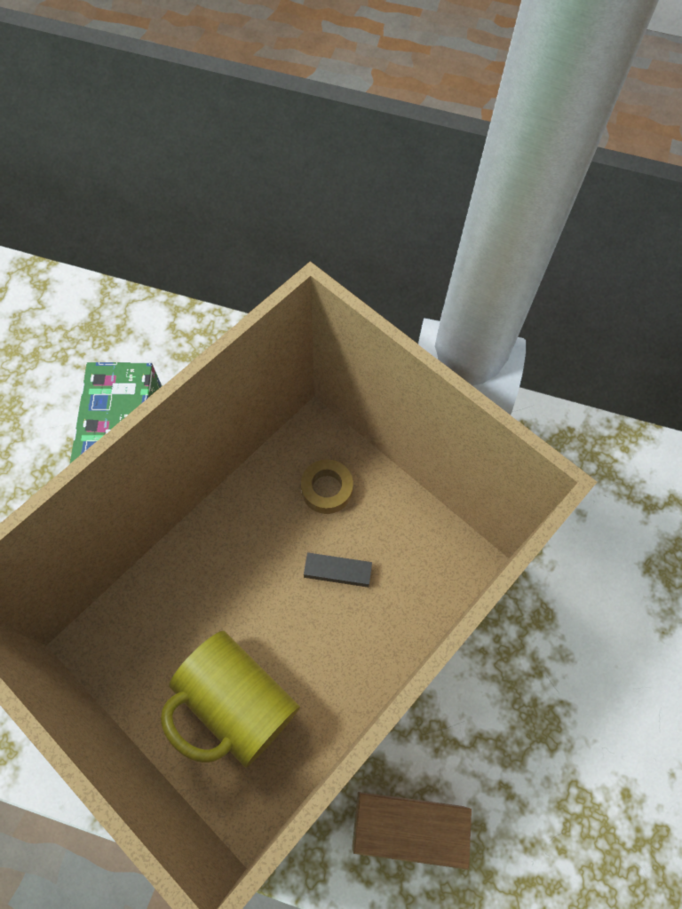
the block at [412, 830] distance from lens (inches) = 23.3
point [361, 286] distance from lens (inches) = 36.0
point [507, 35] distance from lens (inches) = 94.3
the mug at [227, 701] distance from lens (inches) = 23.7
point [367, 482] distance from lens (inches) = 29.9
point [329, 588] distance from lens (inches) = 28.0
